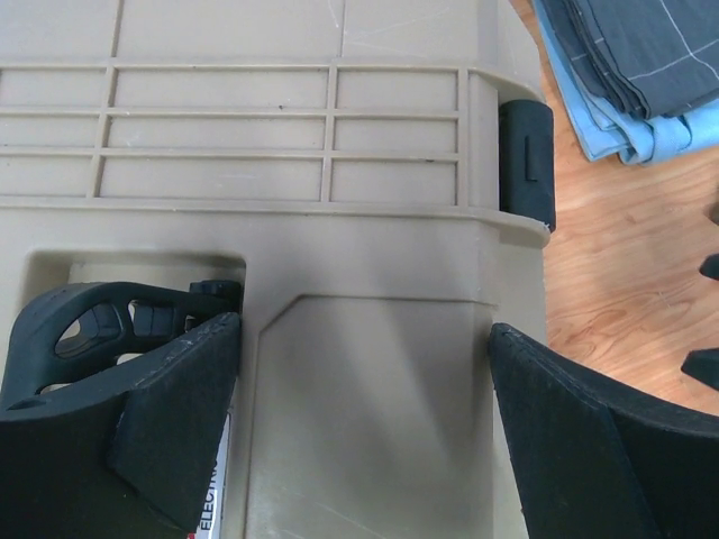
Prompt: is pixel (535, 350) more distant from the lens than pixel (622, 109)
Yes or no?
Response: no

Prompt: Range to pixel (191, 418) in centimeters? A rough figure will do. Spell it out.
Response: eleven centimetres

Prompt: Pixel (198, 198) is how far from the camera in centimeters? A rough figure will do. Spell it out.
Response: fifteen centimetres

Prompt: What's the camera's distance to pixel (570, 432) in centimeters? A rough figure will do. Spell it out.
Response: nine centimetres

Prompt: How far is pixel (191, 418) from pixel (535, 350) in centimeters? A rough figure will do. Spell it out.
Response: nine centimetres

